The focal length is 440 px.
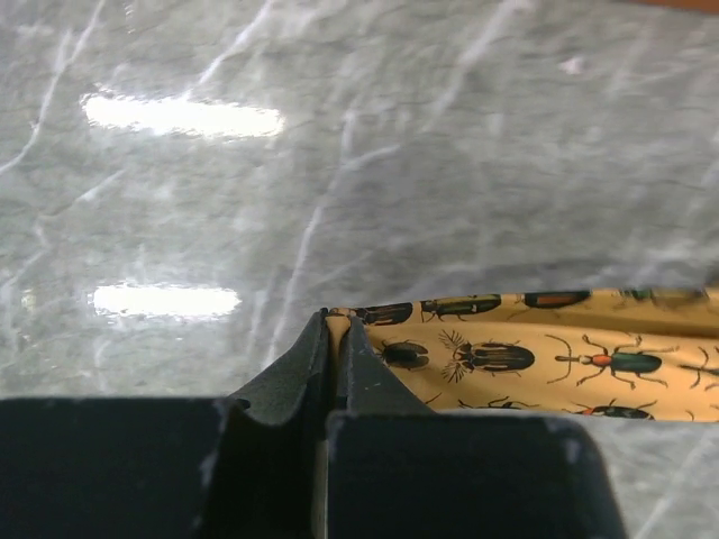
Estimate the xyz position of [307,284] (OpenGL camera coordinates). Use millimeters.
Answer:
(-25, -6, -219)

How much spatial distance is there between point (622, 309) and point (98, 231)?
0.760ft

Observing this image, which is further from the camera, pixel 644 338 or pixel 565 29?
pixel 565 29

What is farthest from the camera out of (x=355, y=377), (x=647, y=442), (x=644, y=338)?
(x=647, y=442)

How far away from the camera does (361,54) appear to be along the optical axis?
196mm

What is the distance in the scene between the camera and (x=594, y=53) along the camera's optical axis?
21.1cm

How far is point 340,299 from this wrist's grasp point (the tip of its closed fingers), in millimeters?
74

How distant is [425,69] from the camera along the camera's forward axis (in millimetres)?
202

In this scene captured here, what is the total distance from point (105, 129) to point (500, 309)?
0.18 metres

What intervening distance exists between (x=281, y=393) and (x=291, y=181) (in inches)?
5.56

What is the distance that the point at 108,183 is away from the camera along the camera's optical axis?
19.4 centimetres

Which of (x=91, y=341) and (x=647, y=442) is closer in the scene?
(x=91, y=341)

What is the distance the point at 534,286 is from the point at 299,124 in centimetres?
14.9

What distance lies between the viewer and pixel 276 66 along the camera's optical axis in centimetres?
19.3

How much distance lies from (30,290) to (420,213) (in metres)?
0.19

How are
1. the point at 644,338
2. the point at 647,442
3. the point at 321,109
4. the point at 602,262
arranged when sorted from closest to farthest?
the point at 644,338 < the point at 321,109 < the point at 602,262 < the point at 647,442

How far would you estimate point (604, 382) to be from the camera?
0.18m

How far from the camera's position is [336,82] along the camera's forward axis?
0.649 ft

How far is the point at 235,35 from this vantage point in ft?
0.61

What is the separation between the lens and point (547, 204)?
227mm

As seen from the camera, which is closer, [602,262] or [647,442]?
[602,262]

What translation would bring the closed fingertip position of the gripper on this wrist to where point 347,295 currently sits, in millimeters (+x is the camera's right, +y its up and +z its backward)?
(1, 6, -74)

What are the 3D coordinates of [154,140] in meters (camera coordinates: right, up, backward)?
(-0.090, 0.058, -0.193)

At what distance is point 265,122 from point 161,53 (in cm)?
5.1

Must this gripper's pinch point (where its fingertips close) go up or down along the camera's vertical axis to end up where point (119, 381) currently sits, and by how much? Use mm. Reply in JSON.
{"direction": "down", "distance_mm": 37}

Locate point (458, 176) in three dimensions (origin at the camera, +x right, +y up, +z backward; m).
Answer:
(0.050, 0.047, -0.217)

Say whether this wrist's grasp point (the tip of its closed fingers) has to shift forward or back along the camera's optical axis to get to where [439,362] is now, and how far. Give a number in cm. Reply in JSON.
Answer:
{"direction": "forward", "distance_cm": 2.7}
